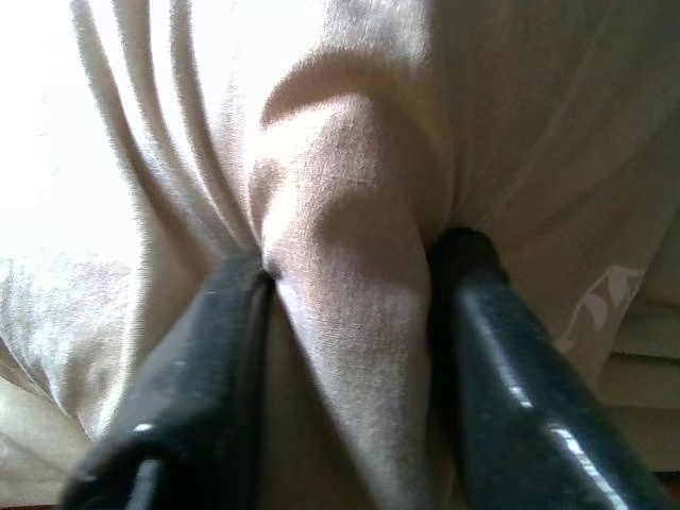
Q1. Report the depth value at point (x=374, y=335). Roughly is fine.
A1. 7 cm

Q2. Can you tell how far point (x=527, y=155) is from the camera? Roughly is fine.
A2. 9 cm

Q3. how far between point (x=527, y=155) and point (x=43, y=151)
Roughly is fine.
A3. 12 cm

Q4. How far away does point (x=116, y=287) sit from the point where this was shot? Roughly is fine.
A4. 10 cm

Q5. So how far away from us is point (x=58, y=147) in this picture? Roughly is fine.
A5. 11 cm

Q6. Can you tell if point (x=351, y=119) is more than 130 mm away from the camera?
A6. no

